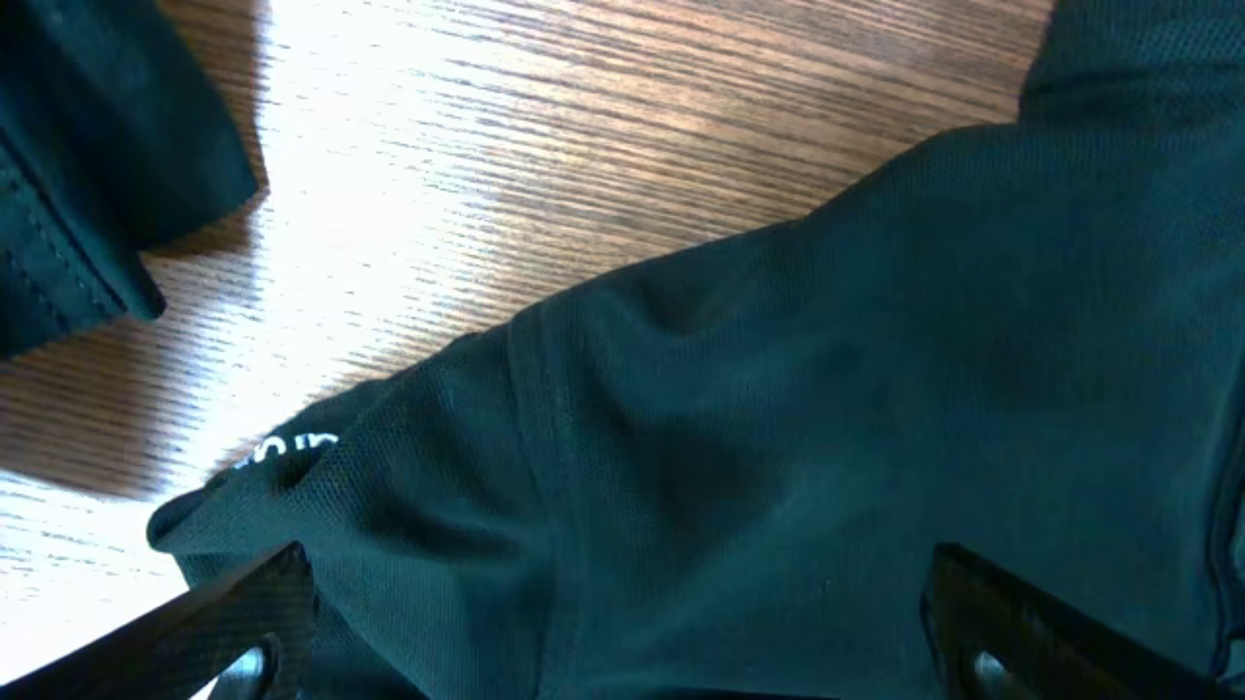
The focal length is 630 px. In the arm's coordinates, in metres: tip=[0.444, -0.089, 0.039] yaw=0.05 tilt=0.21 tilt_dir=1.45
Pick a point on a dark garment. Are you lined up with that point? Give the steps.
Dark garment: pixel (629, 506)
Where the gripper would land: (613, 478)
Gap right in the image ~ 0.004 m
Gap up in the image ~ -0.006 m
Image right, in the arm's axes = (cos(yaw), sin(yaw)) = (cos(0.05), sin(0.05)) = (0.999, 0.050)
Image up, in the arm's axes = (-sin(yaw), cos(yaw)) = (-0.050, 0.999)
Move = gap right * image right + gap up * image up = 0.004 * (0.999, 0.050) + (-0.006) * (-0.050, 0.999) = (0.004, -0.006) m
New position = tip + move = (0.444, -0.089) + (0.004, -0.006) = (0.448, -0.095) m
Length of the move = sqrt(0.004**2 + (-0.006)**2) = 0.007 m
Lined up (within 0.02 m)? 0.007 < 0.02, so yes
